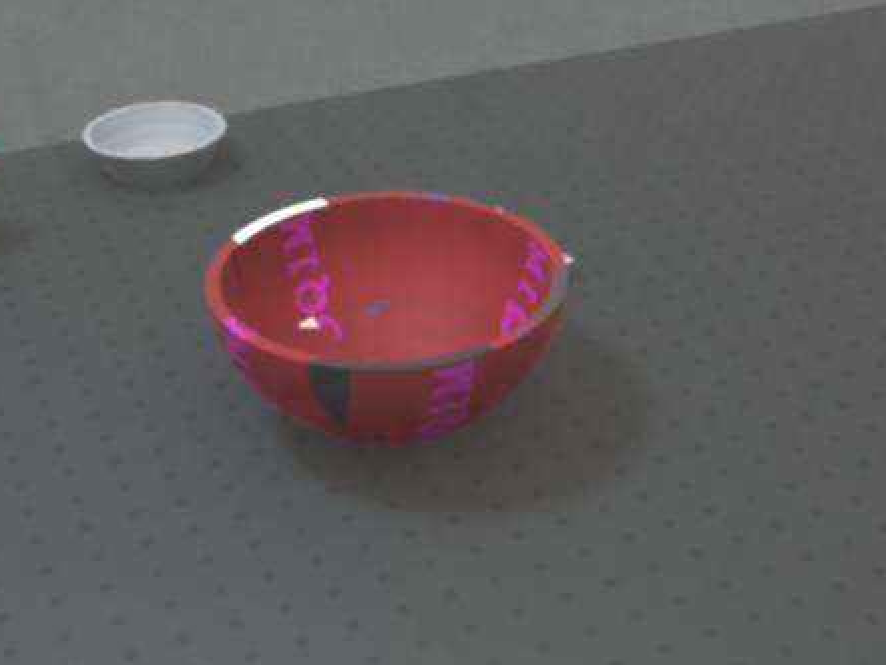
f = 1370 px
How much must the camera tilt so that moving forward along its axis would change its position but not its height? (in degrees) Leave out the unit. 32
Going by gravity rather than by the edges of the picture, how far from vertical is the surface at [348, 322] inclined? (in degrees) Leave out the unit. 45
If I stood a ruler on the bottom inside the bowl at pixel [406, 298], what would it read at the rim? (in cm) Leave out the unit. 3.8
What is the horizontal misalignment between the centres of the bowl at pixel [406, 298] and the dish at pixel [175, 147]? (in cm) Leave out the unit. 18.2
